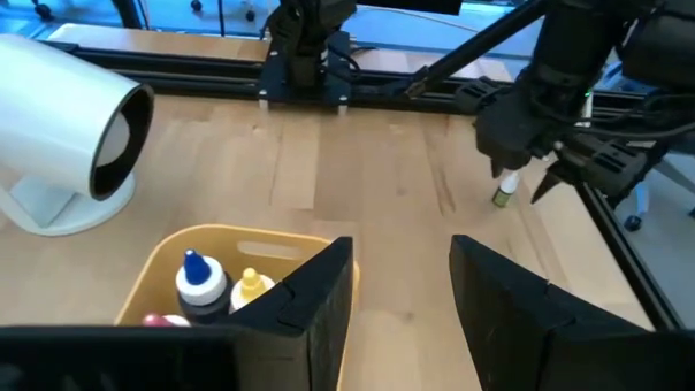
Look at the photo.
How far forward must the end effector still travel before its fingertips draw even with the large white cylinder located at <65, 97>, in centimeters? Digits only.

17.7

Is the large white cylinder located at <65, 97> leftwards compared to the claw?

Yes

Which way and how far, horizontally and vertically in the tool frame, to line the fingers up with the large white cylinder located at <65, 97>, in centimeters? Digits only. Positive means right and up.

(-23.4, 2.6)

